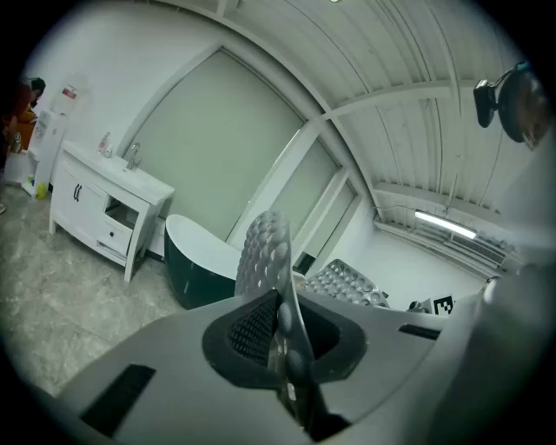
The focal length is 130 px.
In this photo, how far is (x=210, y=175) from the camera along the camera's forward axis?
1.35m

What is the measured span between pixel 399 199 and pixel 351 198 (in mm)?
1237

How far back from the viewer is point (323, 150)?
1.95 meters

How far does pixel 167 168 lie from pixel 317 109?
209.1cm

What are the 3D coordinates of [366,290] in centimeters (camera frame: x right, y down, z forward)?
(21.1, 16.3, 26.0)

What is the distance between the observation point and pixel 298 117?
1.60 metres

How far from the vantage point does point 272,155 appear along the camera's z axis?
5.297ft

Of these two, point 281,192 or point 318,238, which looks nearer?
point 281,192

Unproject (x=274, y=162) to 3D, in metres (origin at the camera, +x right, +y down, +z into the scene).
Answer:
(-0.044, -0.806, 1.664)

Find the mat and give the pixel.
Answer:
(264,252)

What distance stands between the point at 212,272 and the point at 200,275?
88 mm

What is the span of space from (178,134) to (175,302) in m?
1.68

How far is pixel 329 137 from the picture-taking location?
1.74 m

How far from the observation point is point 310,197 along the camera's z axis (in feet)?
6.96

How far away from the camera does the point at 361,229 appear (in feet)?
9.60

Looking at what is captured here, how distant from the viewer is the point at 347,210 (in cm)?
269.1

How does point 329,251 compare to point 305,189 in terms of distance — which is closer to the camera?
point 305,189

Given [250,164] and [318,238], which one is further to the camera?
[318,238]
